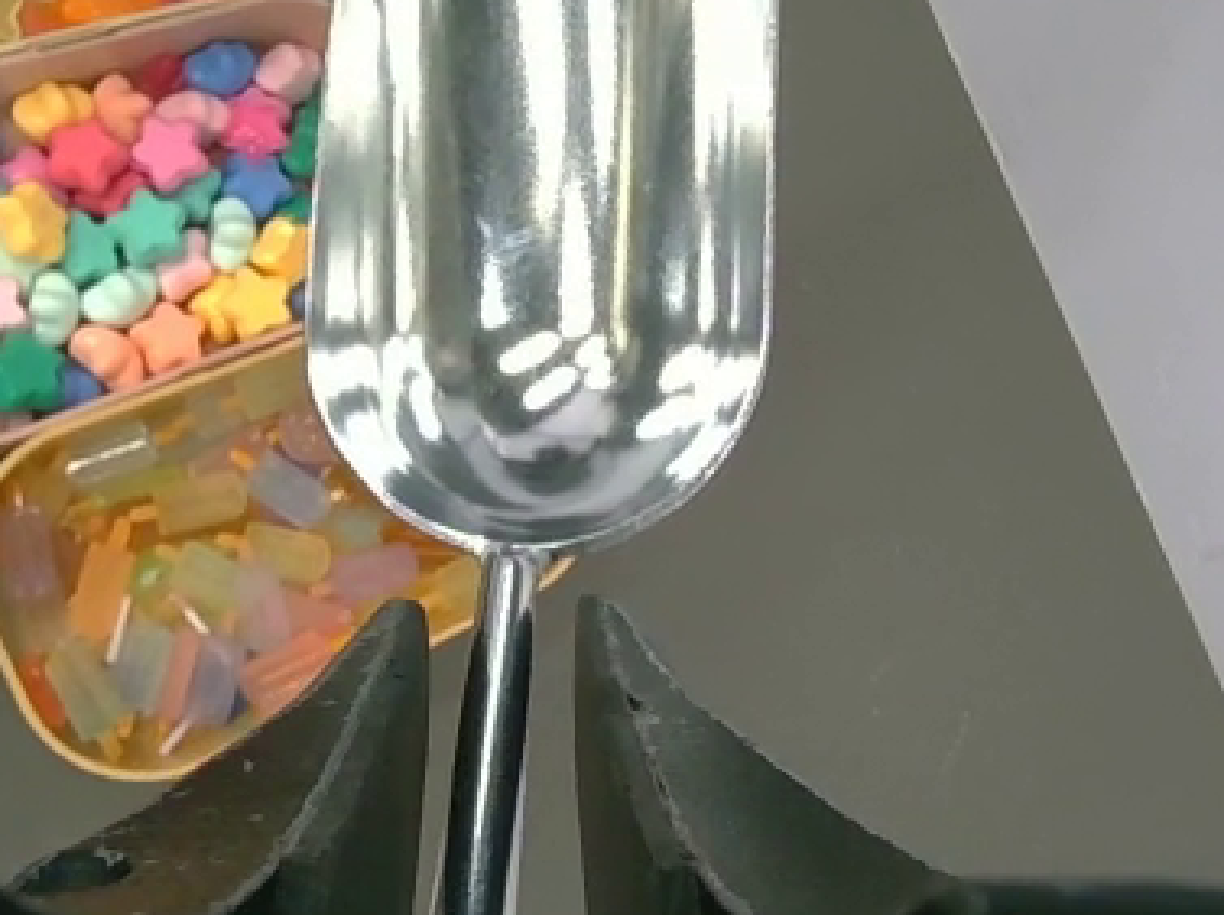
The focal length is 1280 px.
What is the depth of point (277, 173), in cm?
40.6
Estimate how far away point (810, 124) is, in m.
0.541
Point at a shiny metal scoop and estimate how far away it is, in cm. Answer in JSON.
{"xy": [550, 95], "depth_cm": 15.5}
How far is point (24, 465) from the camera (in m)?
0.347
